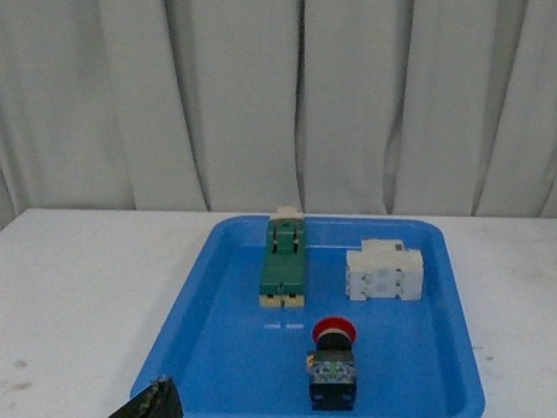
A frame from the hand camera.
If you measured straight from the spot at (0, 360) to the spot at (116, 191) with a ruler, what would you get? About 28.7 centimetres
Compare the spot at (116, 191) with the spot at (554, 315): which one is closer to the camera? The spot at (554, 315)
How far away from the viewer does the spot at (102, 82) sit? About 69.2 centimetres
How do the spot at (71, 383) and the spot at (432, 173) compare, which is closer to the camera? The spot at (71, 383)
